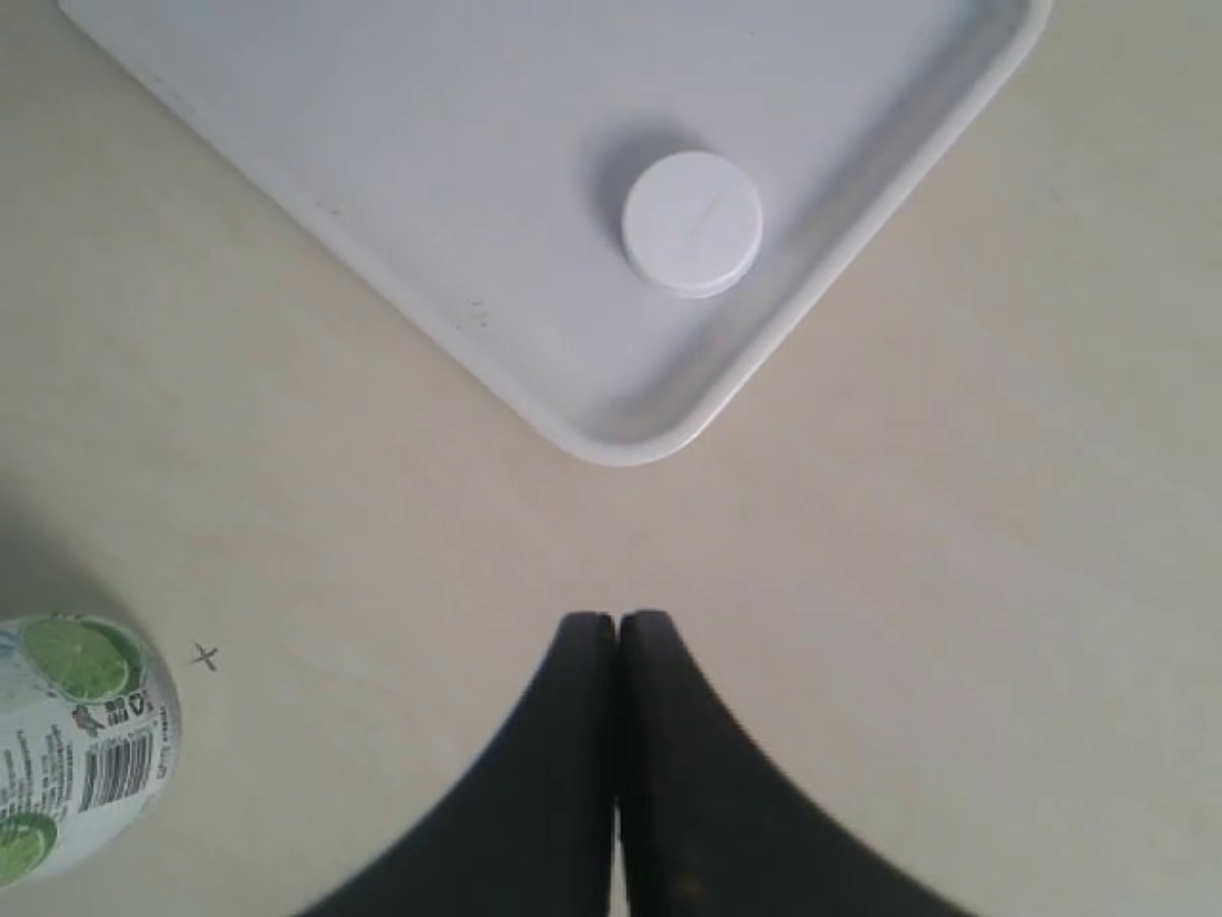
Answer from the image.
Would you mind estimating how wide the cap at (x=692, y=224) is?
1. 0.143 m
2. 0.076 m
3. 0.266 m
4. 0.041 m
4. 0.041 m
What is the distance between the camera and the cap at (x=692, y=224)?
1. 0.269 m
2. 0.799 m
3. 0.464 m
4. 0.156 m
1. 0.269 m
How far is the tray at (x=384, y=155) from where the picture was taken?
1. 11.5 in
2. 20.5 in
1. 11.5 in
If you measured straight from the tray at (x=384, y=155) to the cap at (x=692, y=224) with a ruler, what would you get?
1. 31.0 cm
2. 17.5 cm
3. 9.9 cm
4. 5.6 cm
3. 9.9 cm
